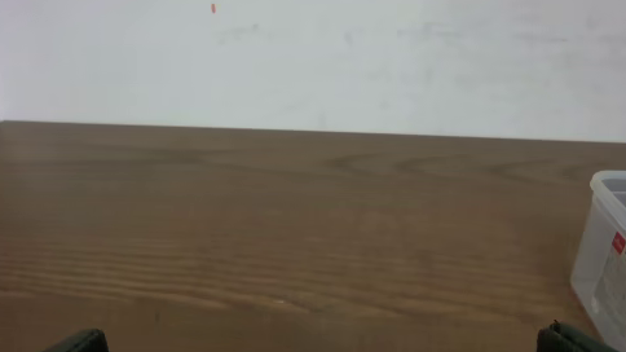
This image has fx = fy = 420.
(1) What depth does the camera see the spot at (x=568, y=13) at? [millimeters] Answer in JSON.
Solution: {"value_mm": 530}
(2) Could you estimate how far the spot at (x=267, y=256) is from the camera? [millimeters] Answer in JSON.
Solution: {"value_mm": 384}
(3) camera to the spot at (x=300, y=202) longer than camera to the spot at (x=507, y=14)? Answer in JSON.
Solution: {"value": false}
(4) Which lies at a shorter distance from the camera: the spot at (x=291, y=121) or the spot at (x=31, y=287)? Answer in JSON.
Solution: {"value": "spot at (x=31, y=287)"}
(5) Would the spot at (x=124, y=344) be more than 700mm from the camera in this shot? Answer in JSON.
Solution: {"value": false}
